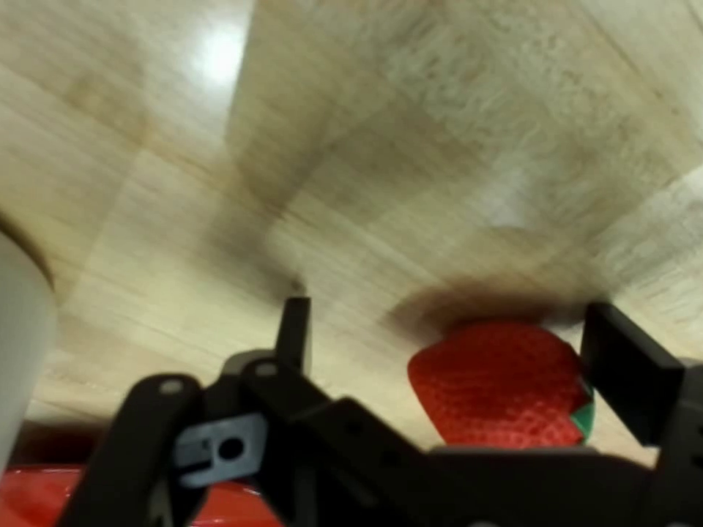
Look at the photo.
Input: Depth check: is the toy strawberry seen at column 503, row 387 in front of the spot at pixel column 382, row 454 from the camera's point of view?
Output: no
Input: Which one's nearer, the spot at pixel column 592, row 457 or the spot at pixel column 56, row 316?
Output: the spot at pixel column 592, row 457
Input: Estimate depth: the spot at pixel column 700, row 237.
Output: around 13.1 centimeters
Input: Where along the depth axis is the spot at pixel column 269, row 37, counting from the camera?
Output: around 9.9 centimeters
